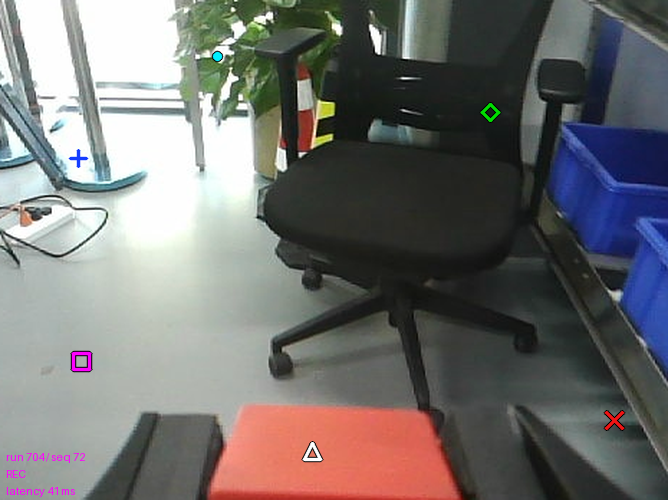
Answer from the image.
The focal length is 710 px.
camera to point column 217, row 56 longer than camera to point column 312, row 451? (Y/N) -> Y
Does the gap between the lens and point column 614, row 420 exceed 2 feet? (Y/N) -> Y
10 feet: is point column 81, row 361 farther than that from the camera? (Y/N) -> N
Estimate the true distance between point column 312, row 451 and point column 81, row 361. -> roughly 5.4 feet
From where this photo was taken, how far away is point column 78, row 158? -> roughly 8.4 feet
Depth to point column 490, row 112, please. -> roughly 5.1 feet
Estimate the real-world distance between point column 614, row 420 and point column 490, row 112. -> roughly 2.3 feet
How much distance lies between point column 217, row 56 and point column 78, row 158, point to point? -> roughly 2.1 feet
